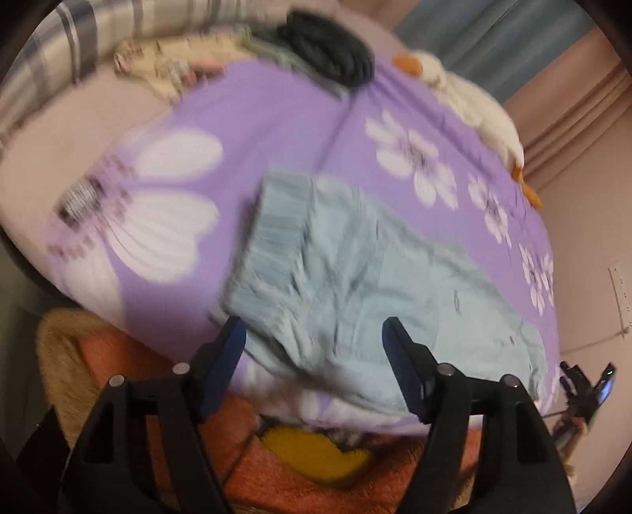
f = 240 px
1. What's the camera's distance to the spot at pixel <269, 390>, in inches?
6.0 in
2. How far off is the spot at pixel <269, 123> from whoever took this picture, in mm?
240 mm
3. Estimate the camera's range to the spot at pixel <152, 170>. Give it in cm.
15.5 cm
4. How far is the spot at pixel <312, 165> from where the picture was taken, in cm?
24.3 cm
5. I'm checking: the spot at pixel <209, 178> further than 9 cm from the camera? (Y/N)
Y
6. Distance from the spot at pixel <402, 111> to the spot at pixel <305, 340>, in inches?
22.7 in
